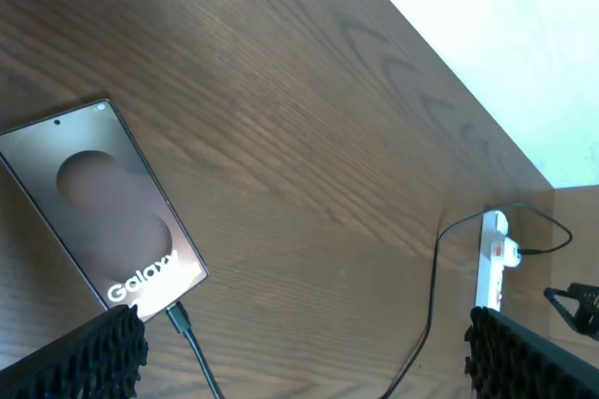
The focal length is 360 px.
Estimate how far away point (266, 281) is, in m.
0.361
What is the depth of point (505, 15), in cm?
52.3
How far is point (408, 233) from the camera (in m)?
0.534
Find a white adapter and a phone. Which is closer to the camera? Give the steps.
White adapter: pixel (499, 256), depth ≈ 65.1 cm
Phone: pixel (71, 156), depth ≈ 24.8 cm
Comparison: 24.8 < 65.1
Closer to the camera: phone
